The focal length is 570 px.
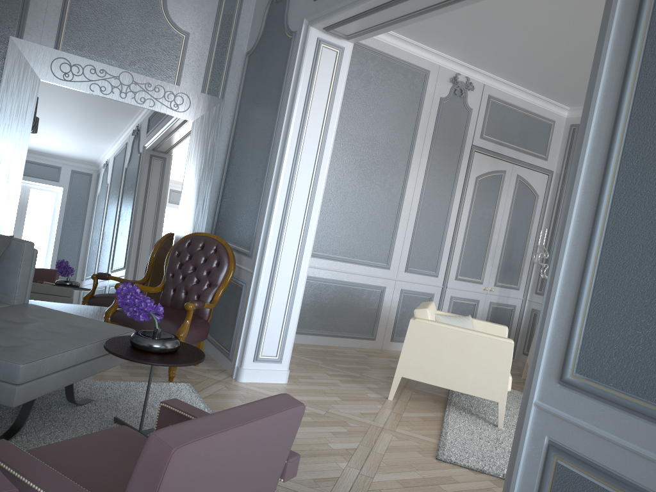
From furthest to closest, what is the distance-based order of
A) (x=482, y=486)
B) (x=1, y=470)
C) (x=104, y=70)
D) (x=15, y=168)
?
(x=104, y=70), (x=15, y=168), (x=482, y=486), (x=1, y=470)

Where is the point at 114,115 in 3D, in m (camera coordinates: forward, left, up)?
(3.80, 1.43, 0.81)

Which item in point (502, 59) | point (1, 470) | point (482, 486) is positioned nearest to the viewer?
point (1, 470)

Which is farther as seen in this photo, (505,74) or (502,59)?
(505,74)

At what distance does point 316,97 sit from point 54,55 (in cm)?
169

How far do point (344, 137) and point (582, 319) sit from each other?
11.3ft

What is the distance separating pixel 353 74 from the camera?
476cm

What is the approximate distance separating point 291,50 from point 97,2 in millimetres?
1356

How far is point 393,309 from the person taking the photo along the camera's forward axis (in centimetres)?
527

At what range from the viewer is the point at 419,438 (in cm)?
309

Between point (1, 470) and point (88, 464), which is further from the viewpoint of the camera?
point (88, 464)

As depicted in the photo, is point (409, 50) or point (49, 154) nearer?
point (49, 154)

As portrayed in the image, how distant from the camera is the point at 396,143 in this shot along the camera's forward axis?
5.07m

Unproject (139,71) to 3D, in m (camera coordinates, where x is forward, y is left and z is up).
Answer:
(3.91, 1.30, 1.13)

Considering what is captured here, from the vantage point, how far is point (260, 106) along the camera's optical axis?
12.6ft

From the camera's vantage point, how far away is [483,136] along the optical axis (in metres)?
5.53

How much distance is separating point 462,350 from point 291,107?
186 centimetres

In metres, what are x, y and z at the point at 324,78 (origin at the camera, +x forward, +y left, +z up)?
(3.49, 0.02, 0.97)

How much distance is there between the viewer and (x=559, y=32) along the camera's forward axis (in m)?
4.15

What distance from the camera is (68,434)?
229cm

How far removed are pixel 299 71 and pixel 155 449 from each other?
9.13 feet

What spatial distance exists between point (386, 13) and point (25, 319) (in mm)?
2298

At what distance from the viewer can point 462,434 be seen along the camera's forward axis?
10.7 feet
